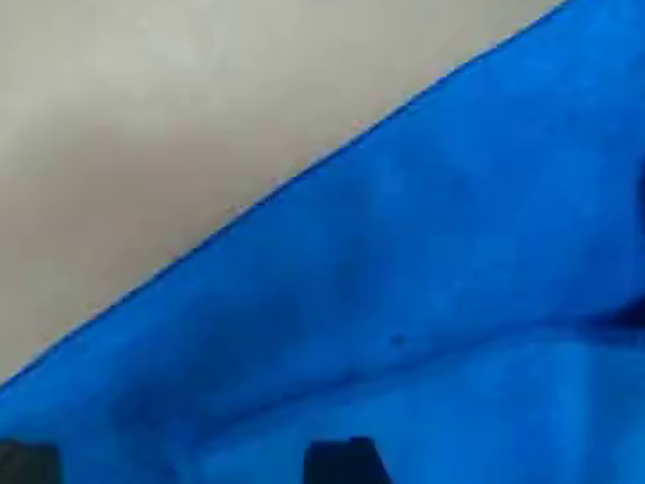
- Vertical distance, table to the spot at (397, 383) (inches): 0.0
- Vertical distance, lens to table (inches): 7.3
